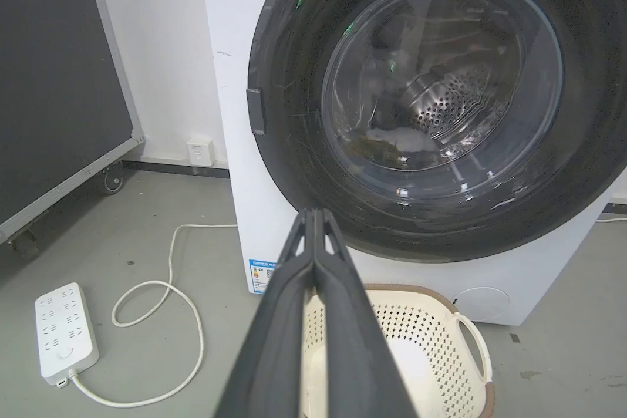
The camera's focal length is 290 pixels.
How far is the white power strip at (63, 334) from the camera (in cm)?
56.4
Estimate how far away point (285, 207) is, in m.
0.52
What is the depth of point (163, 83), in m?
1.01
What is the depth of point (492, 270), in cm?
53.3
